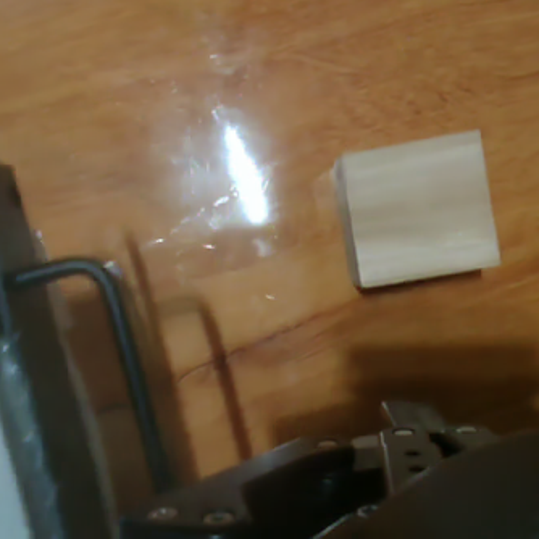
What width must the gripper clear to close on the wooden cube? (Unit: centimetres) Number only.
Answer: 6.3
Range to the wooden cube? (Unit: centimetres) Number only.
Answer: 31.1
